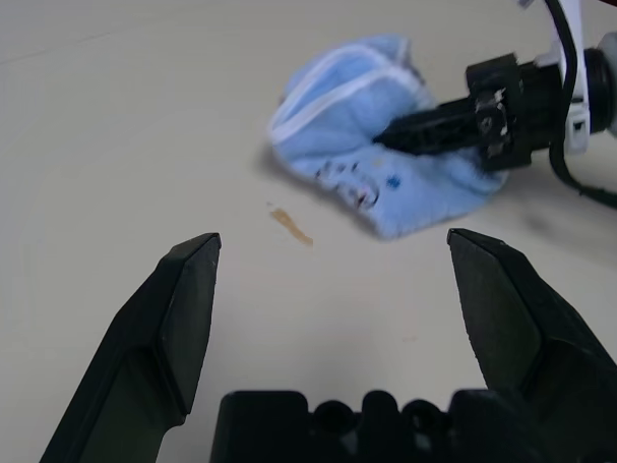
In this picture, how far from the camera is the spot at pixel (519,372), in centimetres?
8.3 cm
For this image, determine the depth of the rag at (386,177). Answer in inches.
10.9 in
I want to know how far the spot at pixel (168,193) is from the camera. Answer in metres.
0.270 m
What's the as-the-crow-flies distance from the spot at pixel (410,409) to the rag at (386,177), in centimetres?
23.0 cm
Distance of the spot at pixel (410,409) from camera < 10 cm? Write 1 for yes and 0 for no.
1
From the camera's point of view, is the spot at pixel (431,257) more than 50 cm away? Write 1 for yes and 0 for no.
0
